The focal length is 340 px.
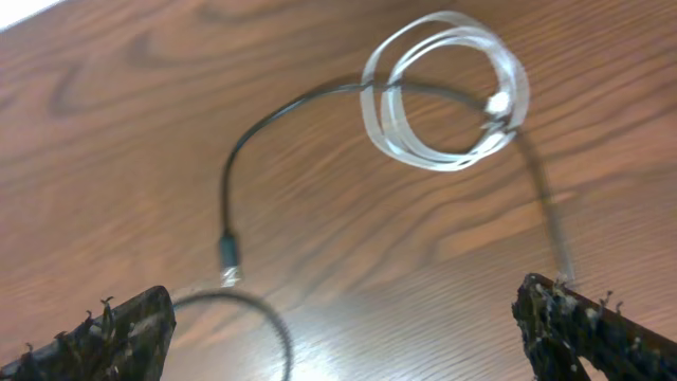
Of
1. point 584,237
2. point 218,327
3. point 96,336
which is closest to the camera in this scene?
point 96,336

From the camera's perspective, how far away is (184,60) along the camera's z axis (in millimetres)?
311

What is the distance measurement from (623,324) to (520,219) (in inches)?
9.30

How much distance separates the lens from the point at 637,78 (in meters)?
0.27

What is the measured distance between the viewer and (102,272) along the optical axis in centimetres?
31.9

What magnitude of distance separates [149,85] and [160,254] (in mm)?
156

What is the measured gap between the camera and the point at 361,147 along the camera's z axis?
0.29 meters

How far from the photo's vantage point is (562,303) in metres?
0.08

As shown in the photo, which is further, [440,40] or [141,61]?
[141,61]

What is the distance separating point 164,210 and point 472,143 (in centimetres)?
27.7

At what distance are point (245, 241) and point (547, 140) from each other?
0.27m

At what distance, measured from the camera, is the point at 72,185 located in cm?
32.3

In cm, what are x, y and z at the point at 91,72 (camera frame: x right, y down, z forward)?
(-23.0, -11.0, 32.1)

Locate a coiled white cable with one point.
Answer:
(444,101)

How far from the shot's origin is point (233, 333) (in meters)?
0.31

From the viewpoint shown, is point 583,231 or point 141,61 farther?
point 141,61

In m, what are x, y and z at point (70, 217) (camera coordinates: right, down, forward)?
(-0.252, 0.027, 0.323)

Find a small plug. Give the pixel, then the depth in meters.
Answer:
(230,259), 0.306 meters

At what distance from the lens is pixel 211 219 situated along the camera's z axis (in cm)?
30.8
